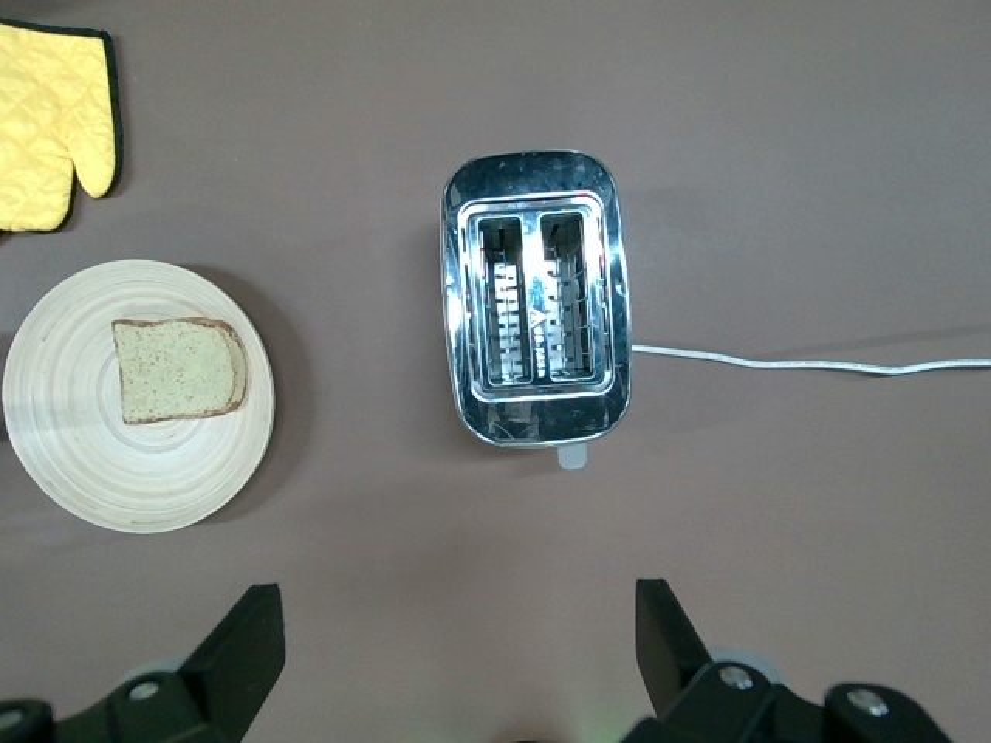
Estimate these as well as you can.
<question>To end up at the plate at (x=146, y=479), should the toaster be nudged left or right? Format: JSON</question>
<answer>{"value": "left"}</answer>
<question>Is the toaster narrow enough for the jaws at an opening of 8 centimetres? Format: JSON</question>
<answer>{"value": false}</answer>
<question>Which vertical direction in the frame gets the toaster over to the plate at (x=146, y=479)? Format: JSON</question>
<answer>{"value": "down"}</answer>
